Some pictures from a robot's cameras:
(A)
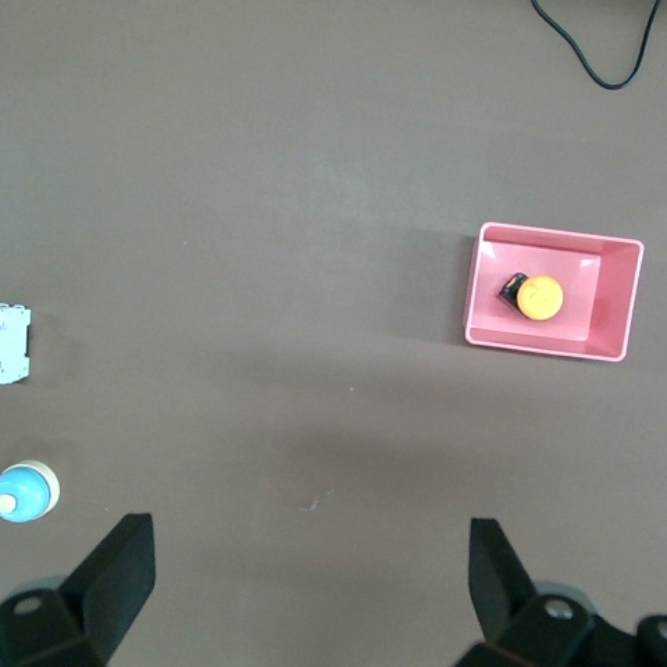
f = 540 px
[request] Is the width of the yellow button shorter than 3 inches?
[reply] yes
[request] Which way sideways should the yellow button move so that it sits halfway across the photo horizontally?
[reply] left
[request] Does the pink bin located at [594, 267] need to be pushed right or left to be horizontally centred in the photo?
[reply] left
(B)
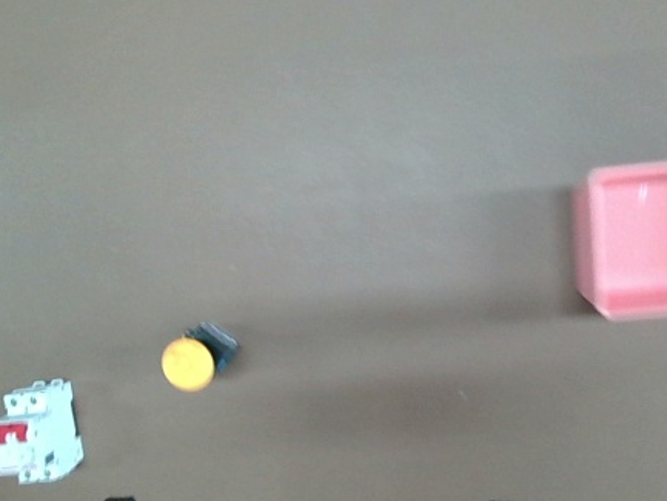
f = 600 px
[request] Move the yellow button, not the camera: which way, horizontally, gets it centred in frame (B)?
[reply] right
